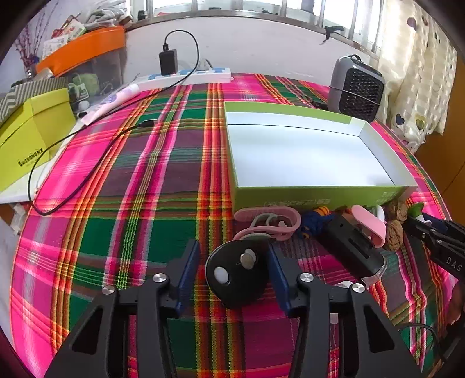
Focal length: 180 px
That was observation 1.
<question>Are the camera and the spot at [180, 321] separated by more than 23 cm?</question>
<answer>no</answer>
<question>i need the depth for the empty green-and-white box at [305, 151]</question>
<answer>Looks like 20.0 cm.</answer>
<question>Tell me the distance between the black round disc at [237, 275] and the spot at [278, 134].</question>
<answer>Approximately 18.5 cm.</answer>
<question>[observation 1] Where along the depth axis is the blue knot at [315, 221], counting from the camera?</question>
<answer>Estimated at 12.2 cm.</answer>
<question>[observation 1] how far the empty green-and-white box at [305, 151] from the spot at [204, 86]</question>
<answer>~27.7 cm</answer>
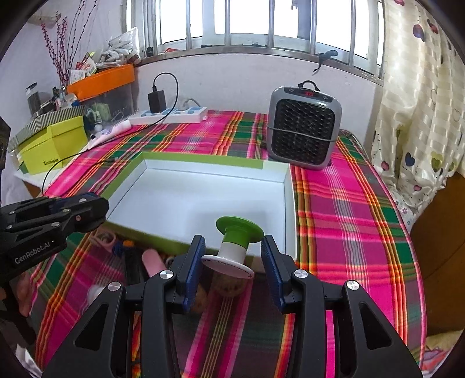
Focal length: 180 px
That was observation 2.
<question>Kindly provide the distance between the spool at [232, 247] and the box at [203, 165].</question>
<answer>Best guess: 19.0 cm.</answer>
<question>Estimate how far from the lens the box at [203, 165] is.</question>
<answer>Around 27.2 cm.</answer>
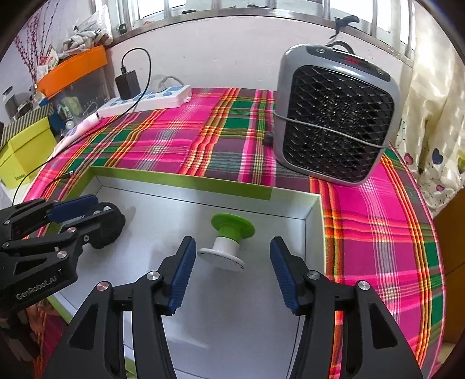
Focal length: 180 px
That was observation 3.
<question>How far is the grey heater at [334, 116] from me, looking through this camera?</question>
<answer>It's 11.9 cm away.</answer>
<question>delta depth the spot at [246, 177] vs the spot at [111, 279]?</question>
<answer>About 6.8 cm further away.</answer>
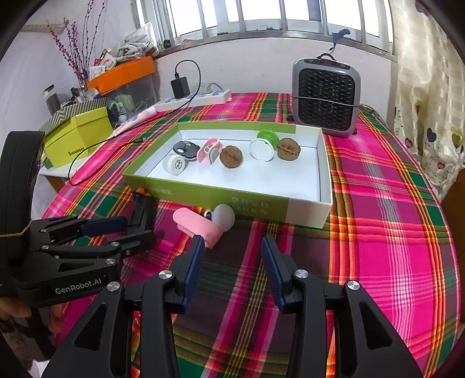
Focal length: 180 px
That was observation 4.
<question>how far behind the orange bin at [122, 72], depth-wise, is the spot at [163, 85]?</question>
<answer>It's 20.3 cm farther away.</answer>
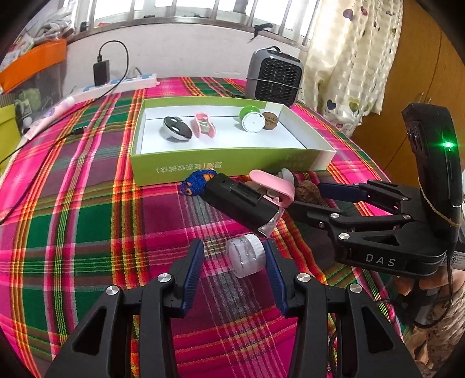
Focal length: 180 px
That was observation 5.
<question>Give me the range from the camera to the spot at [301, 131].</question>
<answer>Its depth is about 26.1 cm.</answer>
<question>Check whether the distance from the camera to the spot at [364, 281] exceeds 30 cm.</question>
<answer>no</answer>
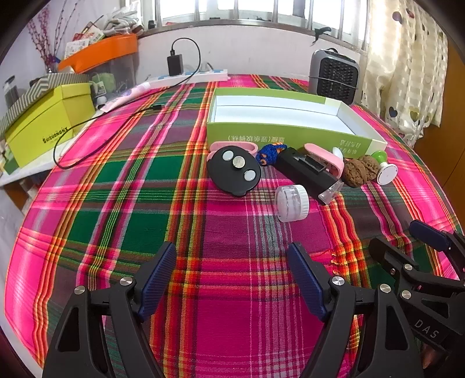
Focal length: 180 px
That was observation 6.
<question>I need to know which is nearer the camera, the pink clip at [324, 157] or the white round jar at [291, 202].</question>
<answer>The white round jar is closer.</answer>
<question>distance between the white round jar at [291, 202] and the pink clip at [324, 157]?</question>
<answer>7.6 cm or so.</answer>
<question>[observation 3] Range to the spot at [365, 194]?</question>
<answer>Roughly 16.5 cm from the viewpoint.</answer>
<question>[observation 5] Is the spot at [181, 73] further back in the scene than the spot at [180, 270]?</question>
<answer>yes</answer>
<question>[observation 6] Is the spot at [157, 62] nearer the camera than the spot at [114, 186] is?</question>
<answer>no</answer>
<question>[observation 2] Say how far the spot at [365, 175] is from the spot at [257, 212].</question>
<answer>It comes to 25.7 cm.</answer>
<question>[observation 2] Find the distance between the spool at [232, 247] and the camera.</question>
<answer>About 10.4 cm from the camera.</answer>
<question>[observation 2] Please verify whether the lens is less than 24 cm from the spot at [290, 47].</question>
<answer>no</answer>
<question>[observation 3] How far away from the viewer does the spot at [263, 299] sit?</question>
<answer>The depth is 11.0 cm.</answer>
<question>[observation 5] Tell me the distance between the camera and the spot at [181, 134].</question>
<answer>19.2 cm.</answer>
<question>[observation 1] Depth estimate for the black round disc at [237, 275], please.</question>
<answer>Somewhere near 9.7 cm.</answer>
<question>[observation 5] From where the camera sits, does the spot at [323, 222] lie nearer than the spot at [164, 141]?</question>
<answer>yes</answer>
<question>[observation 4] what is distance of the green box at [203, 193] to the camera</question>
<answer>It's 16.9 cm away.</answer>
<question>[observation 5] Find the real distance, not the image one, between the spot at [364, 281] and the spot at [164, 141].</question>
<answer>Roughly 27.2 cm.</answer>
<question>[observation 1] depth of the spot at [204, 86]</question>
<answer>Somewhere near 33.6 cm.</answer>
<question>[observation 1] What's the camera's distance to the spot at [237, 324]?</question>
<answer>9.4 cm from the camera.</answer>
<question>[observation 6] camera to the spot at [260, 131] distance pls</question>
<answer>Around 16.8 cm.</answer>
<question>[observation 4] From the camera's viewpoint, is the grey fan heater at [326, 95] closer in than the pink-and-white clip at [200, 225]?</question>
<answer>no</answer>
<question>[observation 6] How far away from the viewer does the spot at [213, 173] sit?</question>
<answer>15.1 cm or so.</answer>
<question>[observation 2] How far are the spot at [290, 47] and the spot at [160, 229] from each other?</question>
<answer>It's about 63.8 cm.</answer>
